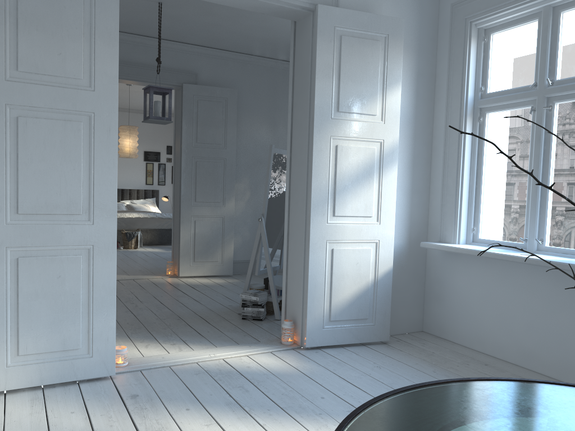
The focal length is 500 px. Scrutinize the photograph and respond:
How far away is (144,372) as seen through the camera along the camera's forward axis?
9.69 ft

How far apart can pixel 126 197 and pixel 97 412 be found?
916cm

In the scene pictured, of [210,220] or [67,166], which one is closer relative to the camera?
[67,166]

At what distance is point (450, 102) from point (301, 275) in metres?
1.71

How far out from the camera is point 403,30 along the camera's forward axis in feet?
11.6

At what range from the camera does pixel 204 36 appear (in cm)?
560

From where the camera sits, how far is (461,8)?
362 cm

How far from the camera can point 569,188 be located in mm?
3068

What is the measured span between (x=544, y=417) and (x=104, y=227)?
2.26m

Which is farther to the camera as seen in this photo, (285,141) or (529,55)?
(285,141)

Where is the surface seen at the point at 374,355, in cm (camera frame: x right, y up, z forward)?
(60, -89, 340)

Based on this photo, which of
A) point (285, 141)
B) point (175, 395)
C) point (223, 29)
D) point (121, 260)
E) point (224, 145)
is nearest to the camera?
point (175, 395)

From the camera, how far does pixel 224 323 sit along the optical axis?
13.4 feet

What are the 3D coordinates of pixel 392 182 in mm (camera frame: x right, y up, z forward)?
(756, 303, 3593)

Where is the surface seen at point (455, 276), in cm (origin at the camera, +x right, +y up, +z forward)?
(127, -39, 376)

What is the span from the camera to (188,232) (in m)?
6.09

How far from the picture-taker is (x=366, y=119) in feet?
11.5

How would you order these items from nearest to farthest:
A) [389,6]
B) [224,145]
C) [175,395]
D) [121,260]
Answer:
1. [175,395]
2. [389,6]
3. [224,145]
4. [121,260]

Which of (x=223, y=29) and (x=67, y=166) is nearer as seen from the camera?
(x=67, y=166)

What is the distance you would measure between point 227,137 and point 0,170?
383cm

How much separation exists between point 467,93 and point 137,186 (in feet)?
29.6

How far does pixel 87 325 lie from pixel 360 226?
1878 mm

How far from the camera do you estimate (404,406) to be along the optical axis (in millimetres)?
1408
